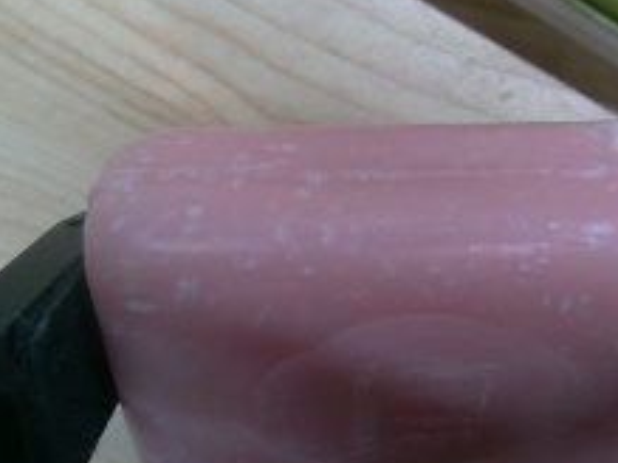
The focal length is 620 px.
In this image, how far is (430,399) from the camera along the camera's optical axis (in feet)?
0.23

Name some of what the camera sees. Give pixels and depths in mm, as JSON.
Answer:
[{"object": "pink soap bar", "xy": [413, 311], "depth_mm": 63}]

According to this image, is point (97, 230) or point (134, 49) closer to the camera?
point (97, 230)

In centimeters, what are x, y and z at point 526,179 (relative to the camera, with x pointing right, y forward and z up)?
(2.3, 6.3, 0.5)

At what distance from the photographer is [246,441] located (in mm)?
77

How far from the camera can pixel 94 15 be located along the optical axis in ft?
0.45

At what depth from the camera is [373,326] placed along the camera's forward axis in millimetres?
64

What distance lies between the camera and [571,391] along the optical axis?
0.226 ft

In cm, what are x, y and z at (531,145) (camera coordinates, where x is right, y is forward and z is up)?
(2.5, 6.6, 1.0)

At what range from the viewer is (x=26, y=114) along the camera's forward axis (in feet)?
0.47

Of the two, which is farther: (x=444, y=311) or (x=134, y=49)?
(x=134, y=49)

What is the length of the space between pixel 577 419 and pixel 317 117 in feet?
0.29

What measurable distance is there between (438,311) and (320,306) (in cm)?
1.2

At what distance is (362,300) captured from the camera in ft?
0.20

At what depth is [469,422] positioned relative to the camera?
0.237ft

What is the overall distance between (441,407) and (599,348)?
0.062 feet
